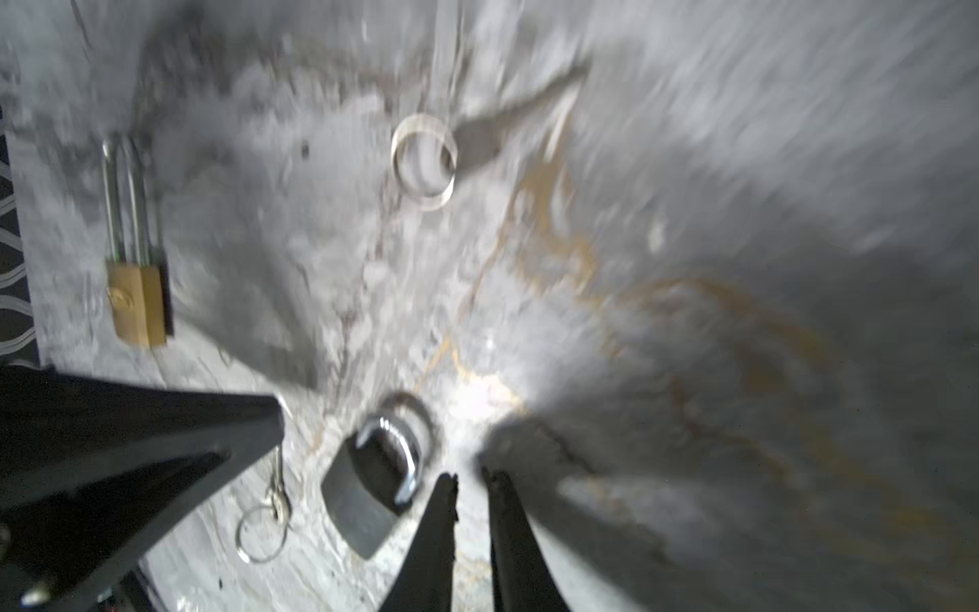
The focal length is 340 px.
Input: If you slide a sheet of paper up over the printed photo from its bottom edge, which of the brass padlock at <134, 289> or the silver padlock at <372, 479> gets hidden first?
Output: the silver padlock
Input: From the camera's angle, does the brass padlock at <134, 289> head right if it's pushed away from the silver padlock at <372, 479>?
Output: no
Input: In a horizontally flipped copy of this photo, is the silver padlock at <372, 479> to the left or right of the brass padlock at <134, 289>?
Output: left
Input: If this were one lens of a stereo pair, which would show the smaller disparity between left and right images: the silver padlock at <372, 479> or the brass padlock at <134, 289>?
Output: the brass padlock
